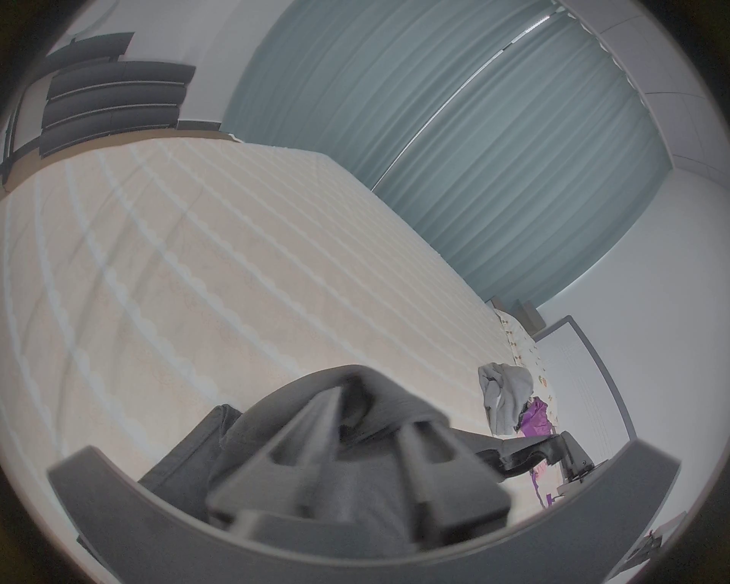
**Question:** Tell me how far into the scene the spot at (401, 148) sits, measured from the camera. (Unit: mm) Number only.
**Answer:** 1110

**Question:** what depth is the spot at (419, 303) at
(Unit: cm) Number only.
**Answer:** 52.3

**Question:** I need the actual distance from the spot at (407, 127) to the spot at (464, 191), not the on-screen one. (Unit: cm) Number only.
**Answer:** 56.8

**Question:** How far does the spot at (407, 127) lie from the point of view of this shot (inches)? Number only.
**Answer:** 40.4

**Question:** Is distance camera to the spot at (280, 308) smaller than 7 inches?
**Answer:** no

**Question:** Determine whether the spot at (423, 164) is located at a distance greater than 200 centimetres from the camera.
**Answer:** no

